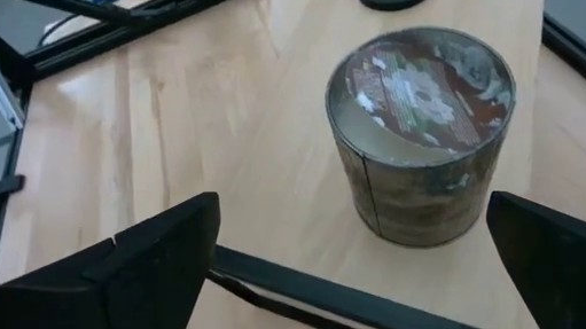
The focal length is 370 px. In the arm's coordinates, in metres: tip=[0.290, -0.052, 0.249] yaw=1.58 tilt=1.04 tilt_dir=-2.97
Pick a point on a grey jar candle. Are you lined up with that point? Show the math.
Grey jar candle: at (424, 131)
Where the gripper would land if it went straight down: (389, 301)
Gap right in the image: about 0.026 m
Gap up in the image: about 0.037 m
Image right, in the arm's axes = (cos(yaw), sin(yaw)) = (cos(1.58), sin(1.58)) = (-0.009, 1.000)
Image up, in the arm's axes = (-sin(yaw), cos(yaw)) = (-1.000, -0.009)
Move = gap right * image right + gap up * image up = 0.026 * (-0.009, 1.000) + 0.037 * (-1.000, -0.009) = (-0.037, 0.026) m
New position = tip + move = (0.290, -0.052) + (-0.037, 0.026) = (0.253, -0.026) m
Length of the move = sqrt((-0.037)^2 + 0.026^2) = 0.045 m
Lined up (within 0.02 m)? 0.045 >= 0.02, so no
